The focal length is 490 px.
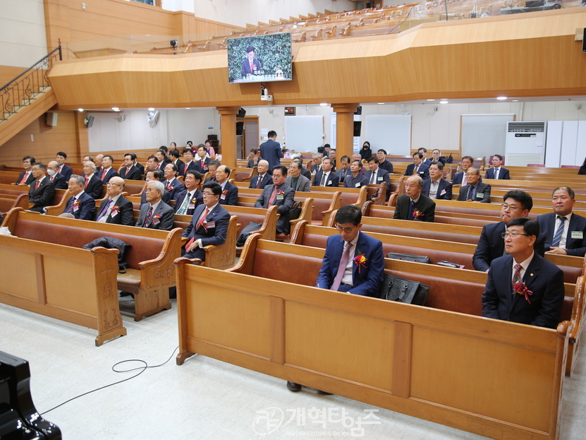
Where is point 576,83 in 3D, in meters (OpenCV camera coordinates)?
(4.30, -2.07, 7.34)

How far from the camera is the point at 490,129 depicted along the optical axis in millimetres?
14602

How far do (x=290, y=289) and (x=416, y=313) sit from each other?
0.87m

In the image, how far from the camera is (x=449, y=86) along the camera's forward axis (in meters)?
8.42

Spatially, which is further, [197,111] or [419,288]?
[197,111]

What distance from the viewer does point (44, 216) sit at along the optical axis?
19.5 ft

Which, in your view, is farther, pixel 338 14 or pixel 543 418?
pixel 338 14

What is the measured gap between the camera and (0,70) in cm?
1300

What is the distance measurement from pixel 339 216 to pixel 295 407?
1325mm

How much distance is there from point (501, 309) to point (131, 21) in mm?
15273

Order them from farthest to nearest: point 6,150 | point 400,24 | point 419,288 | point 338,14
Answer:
point 338,14 > point 6,150 > point 400,24 > point 419,288

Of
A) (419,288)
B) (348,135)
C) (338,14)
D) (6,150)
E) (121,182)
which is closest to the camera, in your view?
(419,288)

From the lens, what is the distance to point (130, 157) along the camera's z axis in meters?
10.1

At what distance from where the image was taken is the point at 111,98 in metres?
12.8

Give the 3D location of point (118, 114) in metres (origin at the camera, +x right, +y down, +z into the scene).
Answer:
(-5.47, -3.30, 15.58)

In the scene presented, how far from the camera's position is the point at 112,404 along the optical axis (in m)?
3.40

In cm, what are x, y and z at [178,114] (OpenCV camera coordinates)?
(-410, -377, 1764)

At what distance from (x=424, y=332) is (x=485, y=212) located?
3.59 m

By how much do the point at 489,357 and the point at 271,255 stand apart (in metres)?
2.15

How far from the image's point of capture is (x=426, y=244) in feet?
14.7

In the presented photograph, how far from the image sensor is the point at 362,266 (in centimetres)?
350

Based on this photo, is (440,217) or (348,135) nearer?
(440,217)

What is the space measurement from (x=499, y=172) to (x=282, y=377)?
7.38 m
